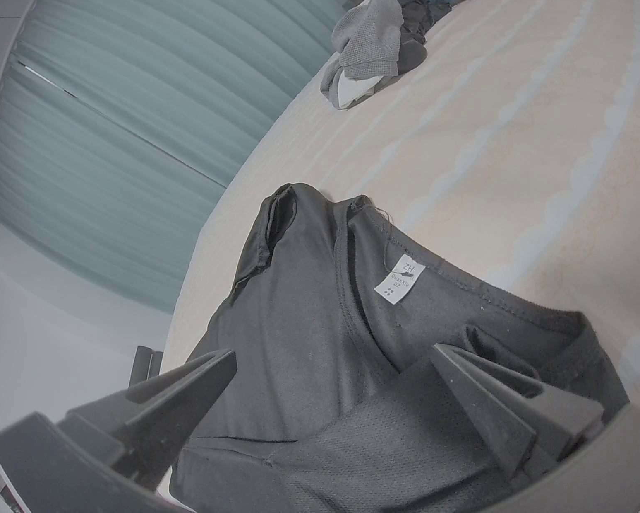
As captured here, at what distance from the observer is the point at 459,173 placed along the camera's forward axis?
0.430 feet

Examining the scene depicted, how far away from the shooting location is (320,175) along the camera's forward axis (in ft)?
0.958

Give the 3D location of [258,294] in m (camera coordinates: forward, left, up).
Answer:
(0.273, 0.080, -0.050)

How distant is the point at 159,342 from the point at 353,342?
8.223 ft

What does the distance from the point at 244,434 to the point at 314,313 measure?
0.506ft

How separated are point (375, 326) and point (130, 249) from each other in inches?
88.57

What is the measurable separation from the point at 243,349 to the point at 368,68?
0.416m

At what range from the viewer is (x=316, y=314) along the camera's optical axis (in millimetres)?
178

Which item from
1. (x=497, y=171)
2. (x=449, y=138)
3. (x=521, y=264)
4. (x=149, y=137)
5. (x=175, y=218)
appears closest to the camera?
(x=521, y=264)

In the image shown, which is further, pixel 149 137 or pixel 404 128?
pixel 149 137

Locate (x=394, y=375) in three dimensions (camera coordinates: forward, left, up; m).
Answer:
(0.109, -0.042, -0.068)

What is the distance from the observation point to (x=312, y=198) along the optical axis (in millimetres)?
228

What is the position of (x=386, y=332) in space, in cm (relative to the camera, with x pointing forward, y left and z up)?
(12.6, -4.1, -4.7)

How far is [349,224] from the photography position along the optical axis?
18.7 centimetres

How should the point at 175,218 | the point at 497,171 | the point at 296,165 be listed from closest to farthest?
1. the point at 497,171
2. the point at 296,165
3. the point at 175,218

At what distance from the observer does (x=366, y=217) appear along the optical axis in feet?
0.585

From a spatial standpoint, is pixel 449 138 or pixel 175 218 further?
pixel 175 218

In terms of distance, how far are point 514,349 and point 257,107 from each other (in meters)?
1.570

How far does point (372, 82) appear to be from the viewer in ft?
0.830

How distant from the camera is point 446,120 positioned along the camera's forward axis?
15.6cm

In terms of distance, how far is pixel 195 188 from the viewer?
141.0 centimetres

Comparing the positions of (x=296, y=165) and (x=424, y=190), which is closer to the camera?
(x=424, y=190)

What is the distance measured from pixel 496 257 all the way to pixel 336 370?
0.408 ft
